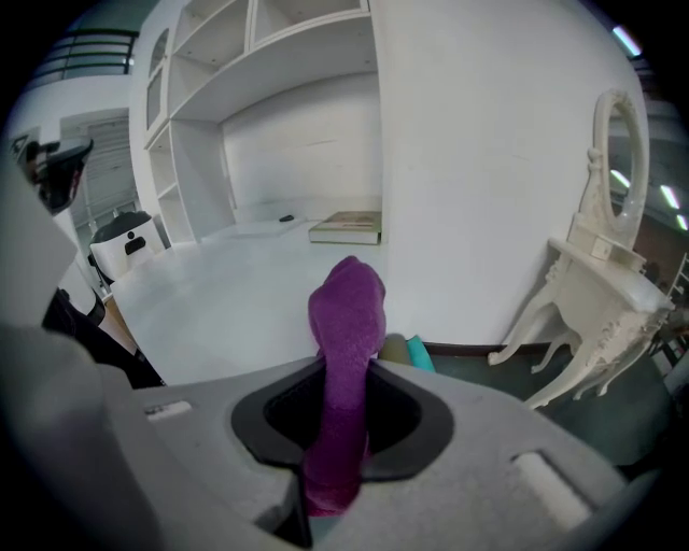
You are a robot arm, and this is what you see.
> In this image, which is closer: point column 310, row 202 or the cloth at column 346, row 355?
The cloth at column 346, row 355 is closest.
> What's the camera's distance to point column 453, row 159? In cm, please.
Somewhere near 38.9 cm.
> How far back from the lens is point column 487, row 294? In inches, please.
Depth: 23.1 in.
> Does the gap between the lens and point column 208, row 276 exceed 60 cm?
no
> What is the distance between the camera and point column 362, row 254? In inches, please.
11.8 in from the camera.
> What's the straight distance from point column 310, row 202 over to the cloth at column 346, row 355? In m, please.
It comes to 0.585 m.
